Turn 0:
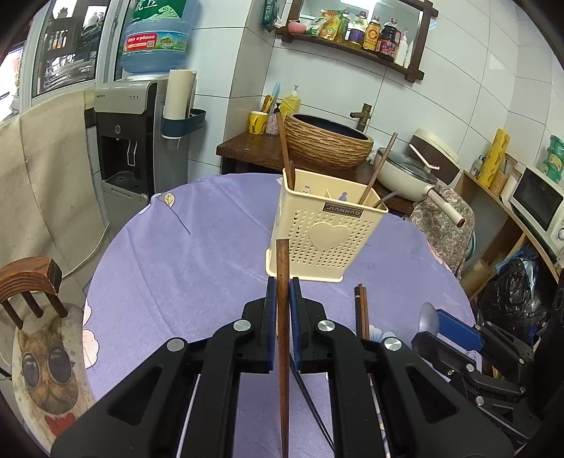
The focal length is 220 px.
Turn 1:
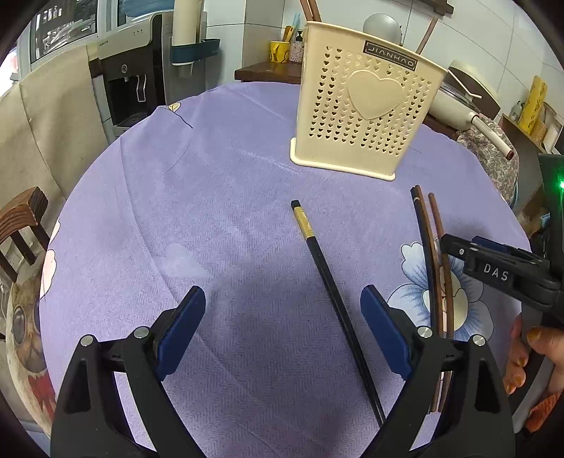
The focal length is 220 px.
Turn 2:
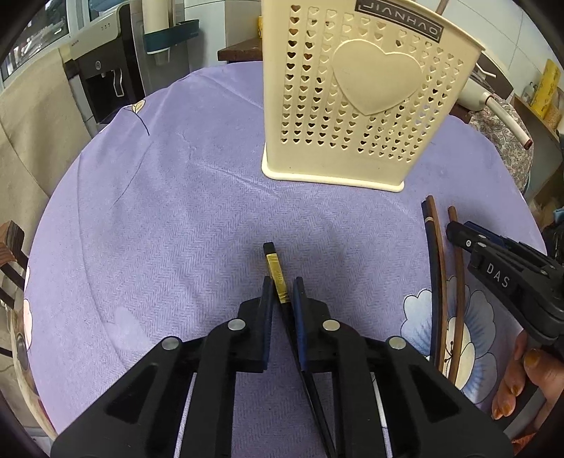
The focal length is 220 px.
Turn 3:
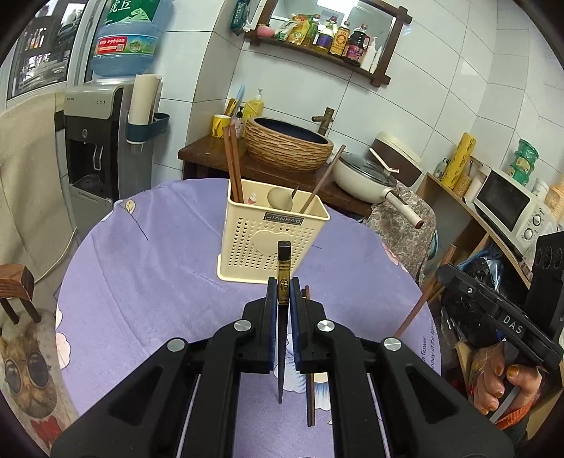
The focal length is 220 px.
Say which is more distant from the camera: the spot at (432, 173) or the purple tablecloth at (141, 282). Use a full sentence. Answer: Of the spot at (432, 173) and the purple tablecloth at (141, 282), the camera is farther from the spot at (432, 173).
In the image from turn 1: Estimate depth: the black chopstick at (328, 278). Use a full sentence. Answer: From where the picture was taken, the black chopstick at (328, 278) is about 15 centimeters away.
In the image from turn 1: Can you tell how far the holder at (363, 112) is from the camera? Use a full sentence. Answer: The holder at (363, 112) appears at a camera distance of 18 centimeters.
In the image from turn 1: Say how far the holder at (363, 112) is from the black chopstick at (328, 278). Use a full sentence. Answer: The distance of the holder at (363, 112) from the black chopstick at (328, 278) is about 16 centimeters.
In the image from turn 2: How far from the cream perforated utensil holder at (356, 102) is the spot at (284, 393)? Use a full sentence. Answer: The direct distance between the spot at (284, 393) and the cream perforated utensil holder at (356, 102) works out to 18 centimeters.
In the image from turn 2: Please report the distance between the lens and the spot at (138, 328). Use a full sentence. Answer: The camera is separated from the spot at (138, 328) by 10 centimeters.
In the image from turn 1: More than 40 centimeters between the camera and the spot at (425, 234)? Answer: no
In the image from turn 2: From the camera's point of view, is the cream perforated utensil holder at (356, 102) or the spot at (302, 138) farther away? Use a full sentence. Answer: Of the spot at (302, 138) and the cream perforated utensil holder at (356, 102), the camera is farther from the spot at (302, 138).
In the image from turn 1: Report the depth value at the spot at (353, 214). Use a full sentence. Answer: The distance between the lens and the spot at (353, 214) is 19 centimeters.
